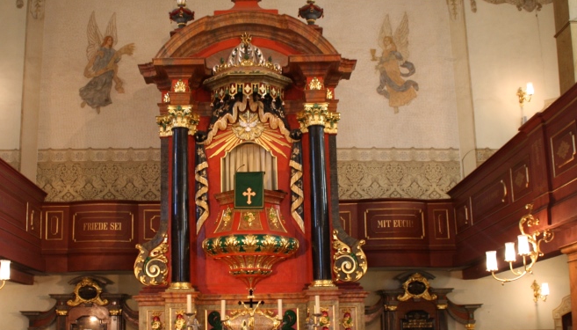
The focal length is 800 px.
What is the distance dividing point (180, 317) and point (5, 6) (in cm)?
827

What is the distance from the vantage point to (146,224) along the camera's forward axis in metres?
14.5

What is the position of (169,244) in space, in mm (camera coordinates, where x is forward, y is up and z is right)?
(12488, -1244, -1881)

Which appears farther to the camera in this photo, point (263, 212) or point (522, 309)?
point (522, 309)

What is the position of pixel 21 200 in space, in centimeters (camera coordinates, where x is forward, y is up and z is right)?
(1359, -60, -460)

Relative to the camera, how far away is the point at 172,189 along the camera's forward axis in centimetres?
1278

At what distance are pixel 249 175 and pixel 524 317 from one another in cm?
651

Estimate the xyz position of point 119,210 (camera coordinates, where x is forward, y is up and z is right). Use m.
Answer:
(14.51, -0.84, -3.10)

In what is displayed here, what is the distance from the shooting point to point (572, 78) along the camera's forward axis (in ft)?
36.2

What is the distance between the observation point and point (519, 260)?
42.1 ft

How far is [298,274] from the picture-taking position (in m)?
12.9

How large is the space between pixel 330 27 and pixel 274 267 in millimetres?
6133

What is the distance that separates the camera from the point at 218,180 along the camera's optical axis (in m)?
13.2

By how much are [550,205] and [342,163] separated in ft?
19.5

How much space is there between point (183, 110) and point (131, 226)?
8.93 feet

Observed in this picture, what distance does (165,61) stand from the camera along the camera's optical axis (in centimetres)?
1315

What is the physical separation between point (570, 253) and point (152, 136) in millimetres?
8630

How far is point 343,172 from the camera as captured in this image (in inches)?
629

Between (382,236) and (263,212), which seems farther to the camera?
(382,236)

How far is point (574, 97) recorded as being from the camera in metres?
9.86

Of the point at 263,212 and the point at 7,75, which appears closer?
the point at 263,212
